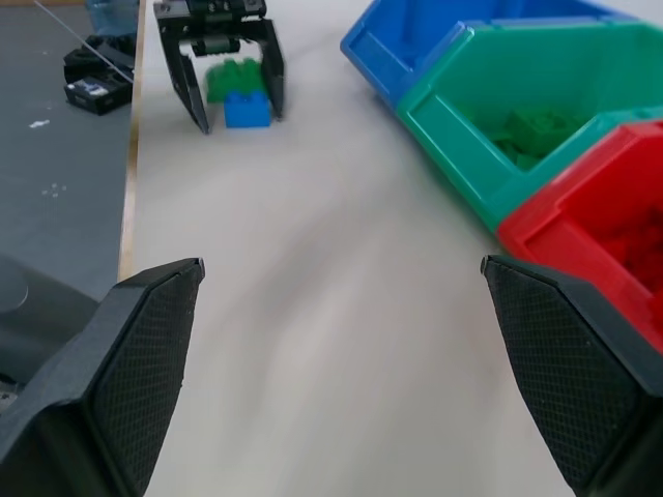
Tell which is farther away: the spot at pixel (264, 75) or the spot at pixel (291, 413).
Answer:
the spot at pixel (264, 75)
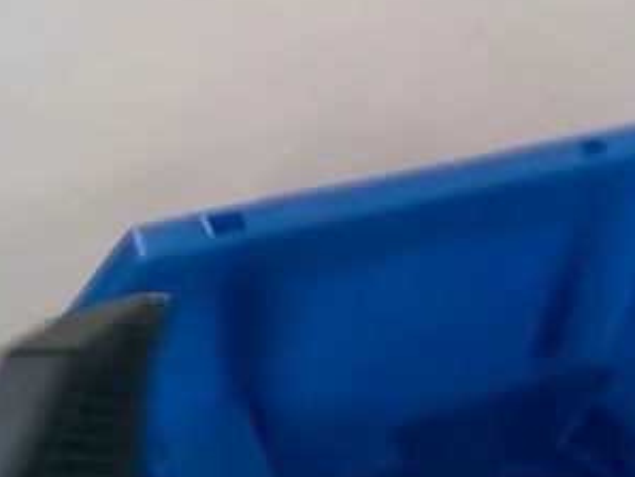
Tell which is farther away: the spot at pixel (218, 346) or the spot at pixel (606, 356).
Answer:
the spot at pixel (606, 356)
